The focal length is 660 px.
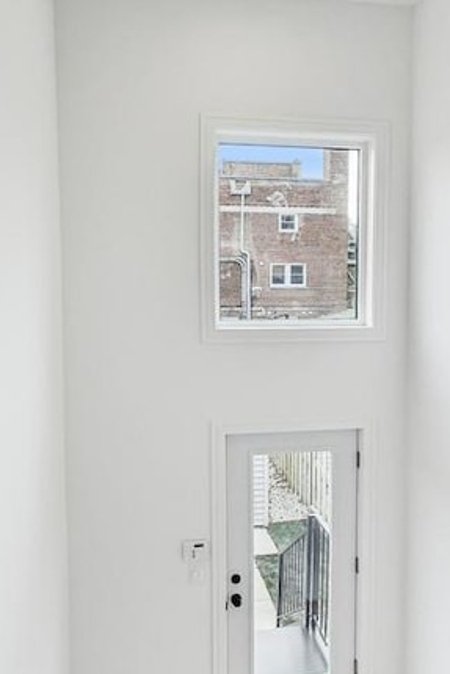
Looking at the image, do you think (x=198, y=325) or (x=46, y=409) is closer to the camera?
(x=46, y=409)

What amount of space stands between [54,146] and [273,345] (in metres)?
1.61

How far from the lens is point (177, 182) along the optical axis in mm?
3888

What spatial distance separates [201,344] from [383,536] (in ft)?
5.56

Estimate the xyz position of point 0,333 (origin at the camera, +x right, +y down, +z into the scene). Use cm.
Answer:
(-72, 0, 214)

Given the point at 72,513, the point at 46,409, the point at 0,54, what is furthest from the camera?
the point at 72,513

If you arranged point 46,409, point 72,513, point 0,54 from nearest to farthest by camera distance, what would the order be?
1. point 0,54
2. point 46,409
3. point 72,513

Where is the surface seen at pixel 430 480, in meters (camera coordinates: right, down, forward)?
(1.19, 0.85, 3.75)

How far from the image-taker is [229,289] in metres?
4.06

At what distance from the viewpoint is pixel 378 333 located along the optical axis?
13.5ft

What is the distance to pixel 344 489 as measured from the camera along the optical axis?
4155mm

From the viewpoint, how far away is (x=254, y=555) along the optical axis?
4.06m

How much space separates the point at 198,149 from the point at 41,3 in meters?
1.04

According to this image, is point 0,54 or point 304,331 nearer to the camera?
point 0,54

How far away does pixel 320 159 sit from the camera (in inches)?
165

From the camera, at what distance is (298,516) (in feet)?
13.7

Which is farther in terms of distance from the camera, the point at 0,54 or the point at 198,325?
the point at 198,325

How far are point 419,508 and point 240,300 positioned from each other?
5.46ft

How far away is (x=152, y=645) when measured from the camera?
3783mm

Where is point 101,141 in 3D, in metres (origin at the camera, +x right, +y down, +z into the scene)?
(-0.67, -1.03, 3.80)

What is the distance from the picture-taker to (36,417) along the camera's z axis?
9.24 feet

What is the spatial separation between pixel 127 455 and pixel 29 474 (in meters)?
1.26

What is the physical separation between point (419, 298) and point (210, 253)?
1.25 m
